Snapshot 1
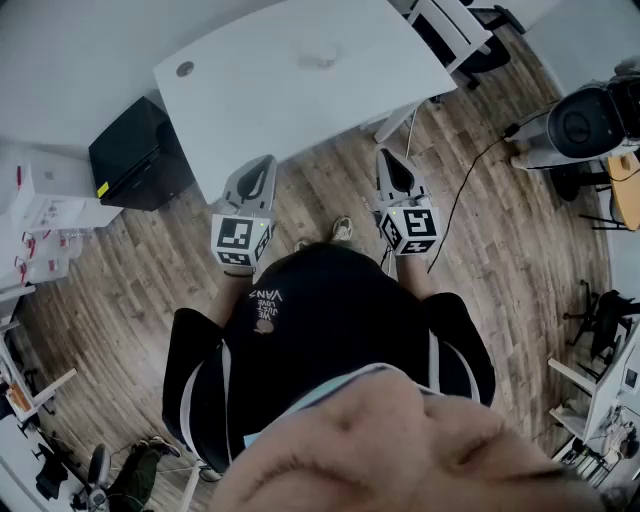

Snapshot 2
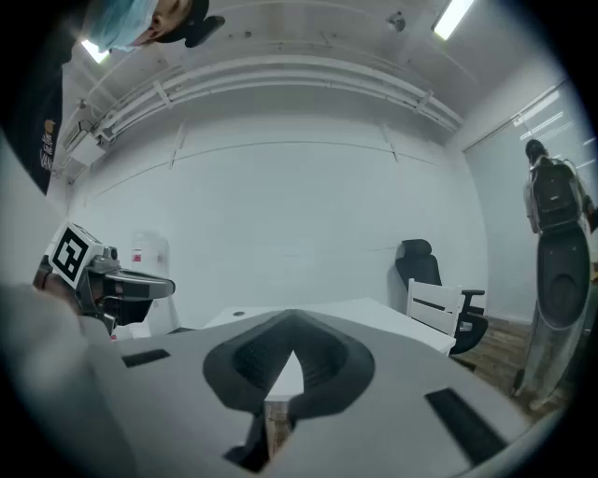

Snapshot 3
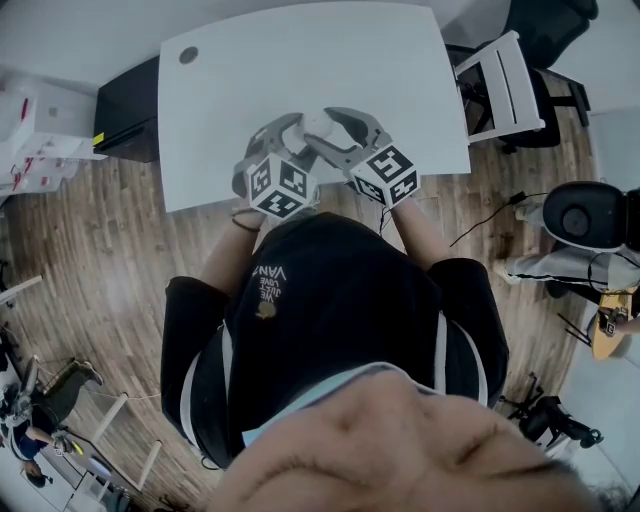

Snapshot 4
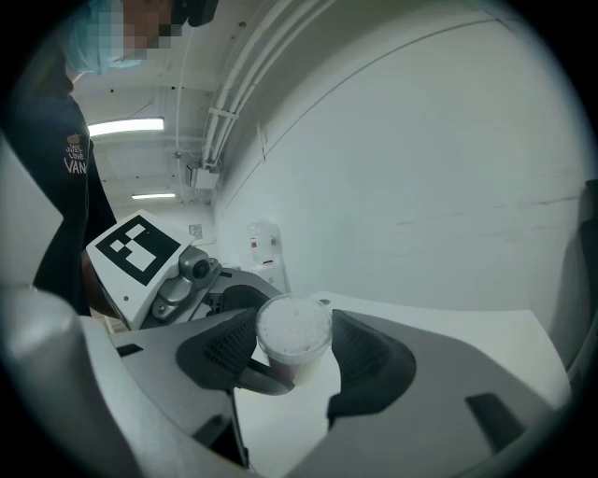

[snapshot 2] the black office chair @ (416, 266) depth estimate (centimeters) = 100.9
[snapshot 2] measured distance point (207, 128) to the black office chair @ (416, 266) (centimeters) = 250.2
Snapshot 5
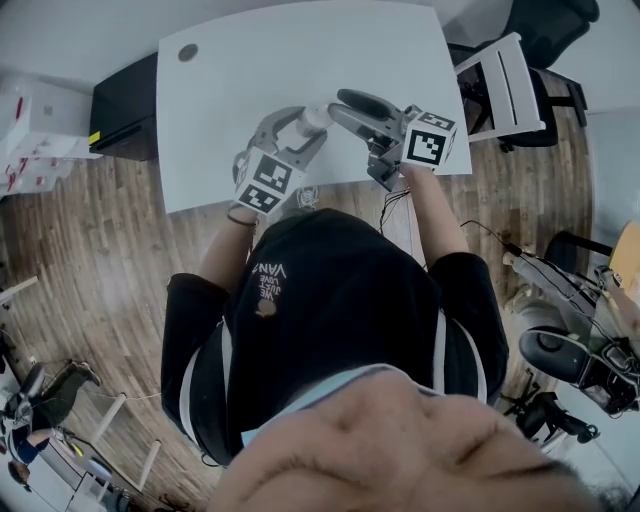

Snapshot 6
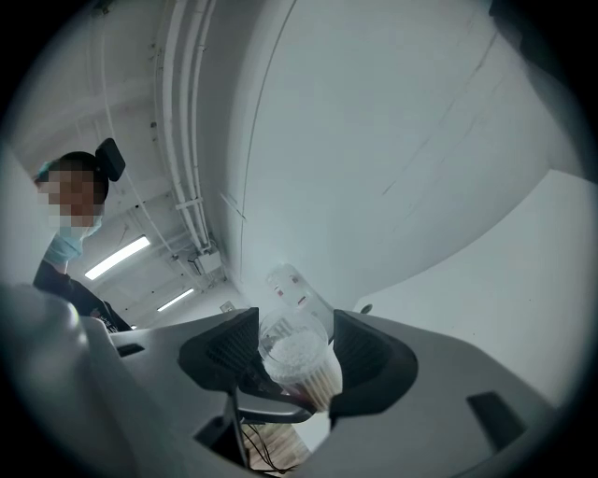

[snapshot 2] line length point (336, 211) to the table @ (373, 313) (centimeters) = 81.4
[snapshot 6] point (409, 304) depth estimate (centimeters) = 34.2
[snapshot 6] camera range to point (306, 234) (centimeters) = 108.3
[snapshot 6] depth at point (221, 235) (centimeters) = 275.2
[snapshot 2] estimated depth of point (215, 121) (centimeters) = 117.1
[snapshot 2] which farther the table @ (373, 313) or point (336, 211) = point (336, 211)
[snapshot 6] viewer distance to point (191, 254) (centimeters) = 270.8
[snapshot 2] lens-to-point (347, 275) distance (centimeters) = 108.8
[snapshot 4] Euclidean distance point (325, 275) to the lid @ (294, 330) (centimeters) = 97.9
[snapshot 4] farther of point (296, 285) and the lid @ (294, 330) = point (296, 285)
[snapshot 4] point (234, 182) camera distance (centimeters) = 237.0
